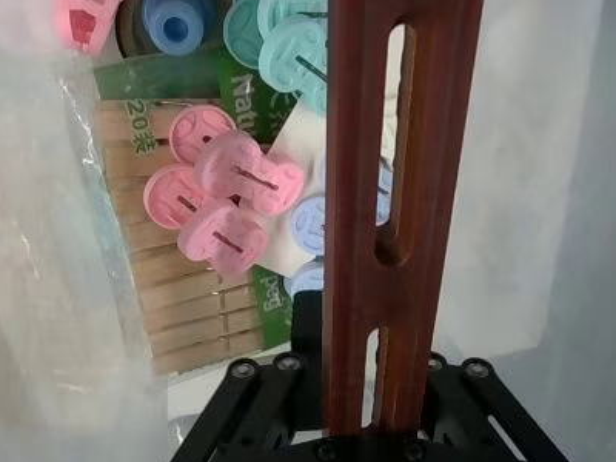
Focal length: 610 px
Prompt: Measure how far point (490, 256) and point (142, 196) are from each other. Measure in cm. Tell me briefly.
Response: It's about 18.8 cm.

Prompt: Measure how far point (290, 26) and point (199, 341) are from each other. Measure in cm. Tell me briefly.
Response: It's about 14.9 cm.

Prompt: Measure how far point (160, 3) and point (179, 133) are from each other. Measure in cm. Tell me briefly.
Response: It's about 4.6 cm.

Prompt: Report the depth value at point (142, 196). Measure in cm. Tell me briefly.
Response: Maybe 23.6 cm.

